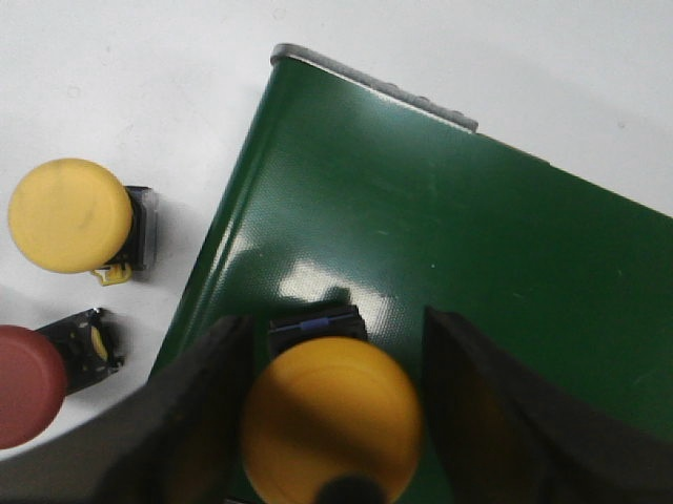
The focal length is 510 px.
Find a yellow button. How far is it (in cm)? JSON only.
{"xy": [70, 212], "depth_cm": 17.0}
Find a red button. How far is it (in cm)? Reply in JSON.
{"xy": [34, 380], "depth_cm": 16.1}
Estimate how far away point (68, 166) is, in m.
0.171
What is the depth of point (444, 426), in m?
0.108
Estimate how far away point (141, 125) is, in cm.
24.6
